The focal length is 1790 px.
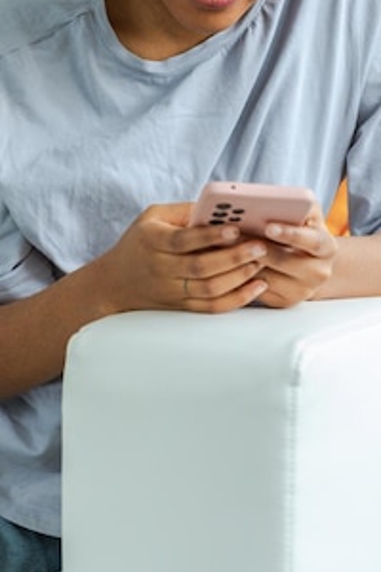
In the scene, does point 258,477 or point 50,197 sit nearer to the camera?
point 258,477

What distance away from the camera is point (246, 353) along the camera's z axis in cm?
120

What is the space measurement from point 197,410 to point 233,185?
0.50 ft

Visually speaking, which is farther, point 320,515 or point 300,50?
point 300,50

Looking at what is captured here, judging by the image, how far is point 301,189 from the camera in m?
1.21

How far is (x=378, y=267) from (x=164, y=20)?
0.28m

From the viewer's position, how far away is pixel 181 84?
58.2 inches

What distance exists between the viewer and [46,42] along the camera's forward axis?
150cm

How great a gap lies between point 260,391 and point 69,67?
1.40 ft

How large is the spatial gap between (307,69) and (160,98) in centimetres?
13

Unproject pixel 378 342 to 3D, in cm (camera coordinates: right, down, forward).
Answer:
(13, 4, 127)

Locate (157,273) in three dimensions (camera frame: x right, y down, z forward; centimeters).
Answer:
(-2, -1, 128)

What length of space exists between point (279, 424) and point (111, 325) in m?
0.16

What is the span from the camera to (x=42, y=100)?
1476 millimetres

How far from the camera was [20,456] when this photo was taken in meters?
1.52

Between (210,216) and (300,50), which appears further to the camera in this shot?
(300,50)

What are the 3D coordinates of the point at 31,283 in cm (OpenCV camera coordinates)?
(-13, 0, 147)

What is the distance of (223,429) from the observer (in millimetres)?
1199

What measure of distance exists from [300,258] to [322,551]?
214 millimetres

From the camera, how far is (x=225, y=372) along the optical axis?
1.20 meters

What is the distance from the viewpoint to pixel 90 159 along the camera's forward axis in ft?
4.79
